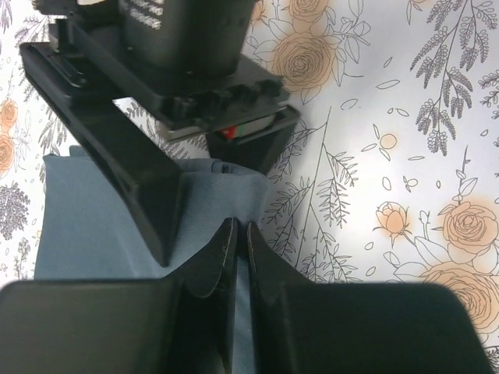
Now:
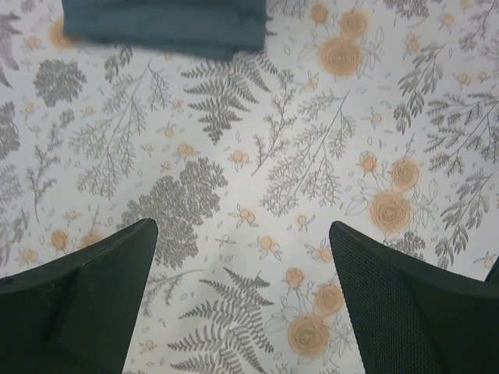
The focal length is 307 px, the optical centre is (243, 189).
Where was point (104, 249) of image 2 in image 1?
on the gripper
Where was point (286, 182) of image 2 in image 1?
hidden
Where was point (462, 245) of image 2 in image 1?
out of view
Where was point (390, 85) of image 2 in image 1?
[397, 77]
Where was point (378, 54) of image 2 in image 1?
[362, 33]
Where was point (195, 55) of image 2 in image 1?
hidden
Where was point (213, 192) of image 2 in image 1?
hidden
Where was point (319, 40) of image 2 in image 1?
[263, 50]
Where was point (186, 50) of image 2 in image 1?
hidden
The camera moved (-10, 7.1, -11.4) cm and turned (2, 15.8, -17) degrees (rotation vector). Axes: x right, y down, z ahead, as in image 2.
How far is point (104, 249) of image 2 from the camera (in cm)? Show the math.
In image 1: it moves with the camera, so can't triangulate
Estimated depth ≈ 10.3 cm
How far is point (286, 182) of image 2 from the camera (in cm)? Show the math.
In image 1: hidden, so can't triangulate
Estimated depth ≈ 31.6 cm
